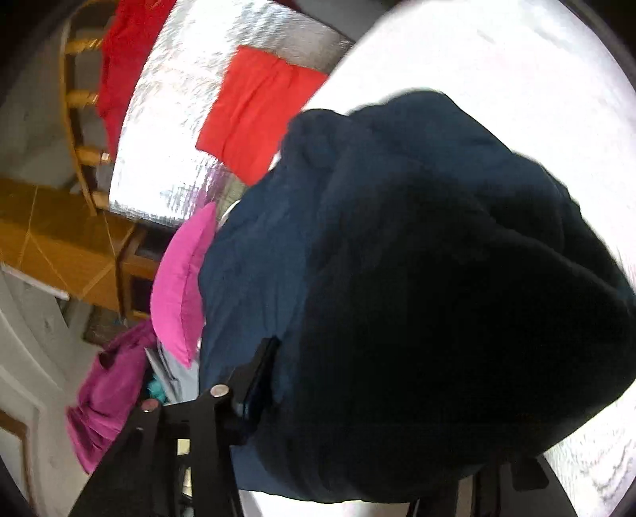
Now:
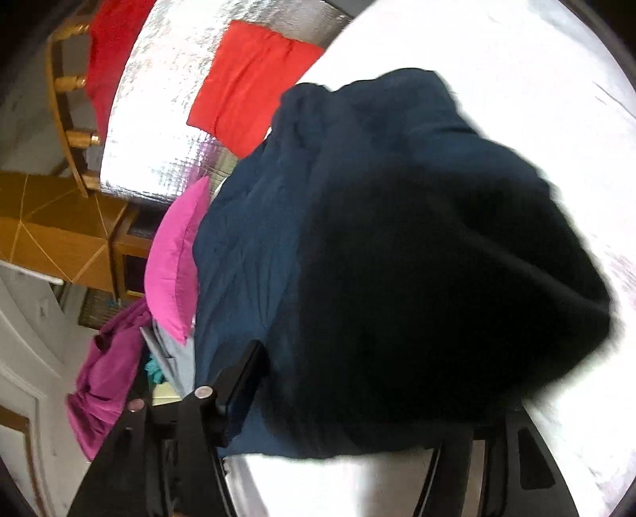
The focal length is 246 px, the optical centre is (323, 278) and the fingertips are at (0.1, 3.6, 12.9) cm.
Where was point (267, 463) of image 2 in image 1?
[270, 497]
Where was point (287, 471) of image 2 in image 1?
[291, 502]
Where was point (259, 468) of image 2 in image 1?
[262, 499]
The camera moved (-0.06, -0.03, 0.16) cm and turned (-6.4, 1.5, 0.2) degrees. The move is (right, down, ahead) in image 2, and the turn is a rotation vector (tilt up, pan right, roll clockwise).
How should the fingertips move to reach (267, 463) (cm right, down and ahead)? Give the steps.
Same point in image 1: (270, 497)
Lens distortion: too large to triangulate
Depth ≈ 22.0 cm
Right of the camera ≈ -6.5 cm
Down from the camera ≈ 21.5 cm
Offset = (right, down, depth) − fingertips = (-6.5, 21.5, 22.0) − (0.1, 3.6, 12.9) = (-6.6, 17.9, 9.1) cm
Between the fingers? no
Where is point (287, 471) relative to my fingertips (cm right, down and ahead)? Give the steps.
Same point in image 1: (291, 502)
Lens distortion: too large to triangulate
Depth ≈ 18.5 cm
Right of the camera ≈ -3.5 cm
Down from the camera ≈ 18.9 cm
Offset = (right, down, depth) − fingertips = (-3.5, 18.9, 18.5) − (0.1, 3.6, 12.9) = (-3.6, 15.3, 5.6) cm
Between the fingers? no
